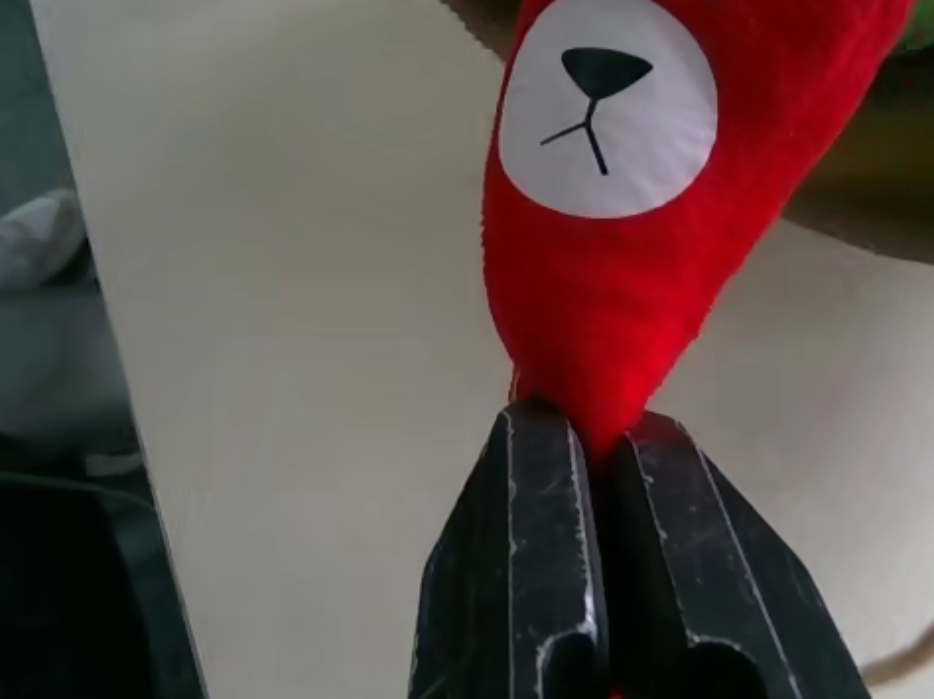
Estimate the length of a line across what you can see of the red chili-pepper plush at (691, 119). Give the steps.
Actual size: about 3.6 cm
Edge pixels: (518, 42), (806, 170)
Size in the image = sqrt((806 - 518)^2 + (170 - 42)^2) = 315 px
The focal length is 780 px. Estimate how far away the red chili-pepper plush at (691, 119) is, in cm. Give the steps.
Depth = focal length * actual size / size in the image = 780 * 3.6 / 315 = 8.9 cm
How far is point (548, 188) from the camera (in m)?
0.09
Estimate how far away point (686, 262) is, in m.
0.09
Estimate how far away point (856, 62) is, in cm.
8.3
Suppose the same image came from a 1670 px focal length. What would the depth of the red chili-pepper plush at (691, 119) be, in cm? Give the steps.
Depth = focal length * actual size / size in the image = 1670 * 3.6 / 315 = 19.1 cm
